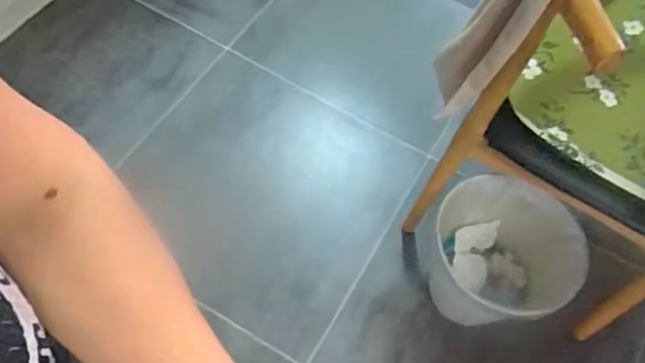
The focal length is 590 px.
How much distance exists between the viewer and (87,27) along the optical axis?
59.72 inches

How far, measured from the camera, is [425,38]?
5.011ft

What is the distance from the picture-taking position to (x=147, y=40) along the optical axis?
1.510 meters

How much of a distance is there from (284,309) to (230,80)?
23.24 inches

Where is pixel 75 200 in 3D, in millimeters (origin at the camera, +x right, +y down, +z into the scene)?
(-121, 9, 287)

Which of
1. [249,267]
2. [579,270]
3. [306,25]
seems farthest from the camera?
[306,25]

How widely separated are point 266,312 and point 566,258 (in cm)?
58.3

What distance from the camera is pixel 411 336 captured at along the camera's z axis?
117.8 cm

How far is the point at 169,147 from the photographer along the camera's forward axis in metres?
1.384

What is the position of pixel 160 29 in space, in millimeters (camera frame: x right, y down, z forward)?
(-420, -395, 1525)

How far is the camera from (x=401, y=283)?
1.221 m

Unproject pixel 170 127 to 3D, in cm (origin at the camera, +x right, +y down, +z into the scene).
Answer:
(-36.5, -13.0, 141.2)

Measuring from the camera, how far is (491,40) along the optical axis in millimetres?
852

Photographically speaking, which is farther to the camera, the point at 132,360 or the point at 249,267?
the point at 249,267

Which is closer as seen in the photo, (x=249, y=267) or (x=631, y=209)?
(x=631, y=209)

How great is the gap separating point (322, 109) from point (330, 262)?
402 mm

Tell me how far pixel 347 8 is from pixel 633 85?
2.762 ft

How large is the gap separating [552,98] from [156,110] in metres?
0.901

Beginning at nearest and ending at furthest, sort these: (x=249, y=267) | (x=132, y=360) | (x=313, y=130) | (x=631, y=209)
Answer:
(x=132, y=360) < (x=631, y=209) < (x=249, y=267) < (x=313, y=130)

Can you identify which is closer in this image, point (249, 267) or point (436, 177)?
point (436, 177)

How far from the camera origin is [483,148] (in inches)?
39.48

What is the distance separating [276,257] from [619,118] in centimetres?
69.4

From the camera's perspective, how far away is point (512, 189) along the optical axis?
3.598 feet
